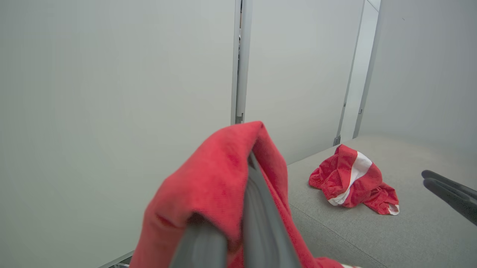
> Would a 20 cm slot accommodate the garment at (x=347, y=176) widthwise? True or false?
True.
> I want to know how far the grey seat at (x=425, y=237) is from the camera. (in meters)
0.353 m.
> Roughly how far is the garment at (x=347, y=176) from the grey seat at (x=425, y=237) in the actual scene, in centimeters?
18.5 cm.
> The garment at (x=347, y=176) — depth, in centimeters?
44.6 cm.
